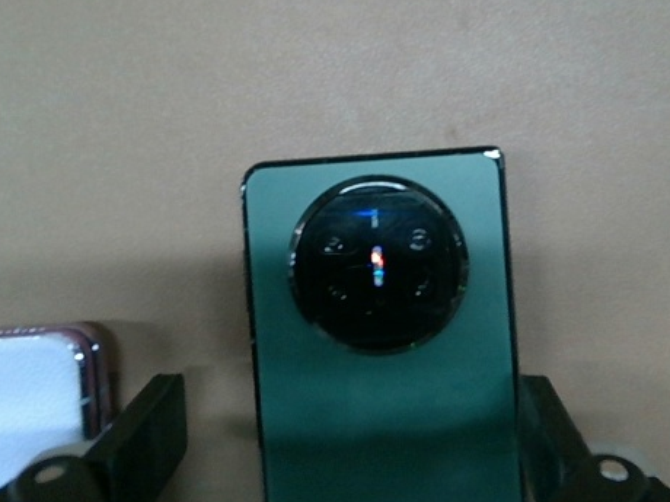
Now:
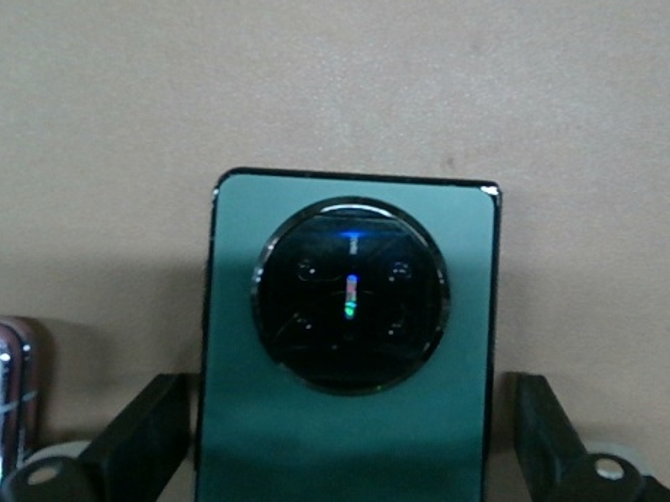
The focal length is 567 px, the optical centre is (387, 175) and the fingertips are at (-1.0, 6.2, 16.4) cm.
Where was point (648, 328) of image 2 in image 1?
[654, 262]
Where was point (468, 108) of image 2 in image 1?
[463, 81]
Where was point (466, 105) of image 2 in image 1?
[462, 78]
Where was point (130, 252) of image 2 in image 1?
[173, 252]
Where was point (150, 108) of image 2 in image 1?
[172, 118]
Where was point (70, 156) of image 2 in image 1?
[106, 172]
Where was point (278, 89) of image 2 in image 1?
[287, 86]
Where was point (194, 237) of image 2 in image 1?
[229, 231]
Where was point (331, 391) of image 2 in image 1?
[371, 353]
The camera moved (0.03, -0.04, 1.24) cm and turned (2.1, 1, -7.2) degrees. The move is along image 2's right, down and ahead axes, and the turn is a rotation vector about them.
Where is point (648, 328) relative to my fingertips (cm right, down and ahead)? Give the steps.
In image 1: (654, 262)
Lens distortion: small
With the camera's turn undone = (654, 262) rotated by (-2.1, -1, 7.2) degrees = (630, 315)
Parallax in x = 630 − 648 = -18 px
Pixels from centre = 630 − 387 = 243 px
Depth = (focal length × move right − pixels from centre × move ahead) ÷ parallax = (567 × 0.03 − 243 × 1.24) ÷ (-18) = (17.01 − 301.32) ÷ (-18) = -284.31 ÷ (-18) = 15.8 cm
Right of the camera = (x − centre x) × depth ÷ focal length = (648 − 387) × 15.8 ÷ 567 = 7.3 cm
Down from the camera = (y − centre y) × depth ÷ focal length = (328 − 175) × 15.8 ÷ 567 = 4.3 cm
From the fingertips = (right, down, depth) − fingertips = (7.3, 4.3, 15.8) − (-1.0, 6.2, 16.4) = (8.3, -1.9, -0.6) cm
Between the fingers? no
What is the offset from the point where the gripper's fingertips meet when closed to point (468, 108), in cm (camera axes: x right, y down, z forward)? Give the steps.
In image 1: (463, 81)
Lens distortion: small
With the camera's turn undone = (463, 81) rotated by (-2.1, -1, 7.2) degrees = (462, 112)
Parallax in x = 462 − 468 = -6 px, too small to triangulate
Depth by eye ≈ 15.0 cm
Right of the camera = (x − centre x) × depth ÷ focal length = (468 − 387) × 15.0 ÷ 567 = 2.1 cm
Down from the camera = (y − centre y) × depth ÷ focal length = (108 − 175) × 15.0 ÷ 567 = -1.8 cm
From the fingertips = (right, down, depth) − fingertips = (2.1, -1.8, 15.0) − (-1.0, 6.2, 16.4) = (3.1, -8.0, -1.4) cm
Between the fingers? no
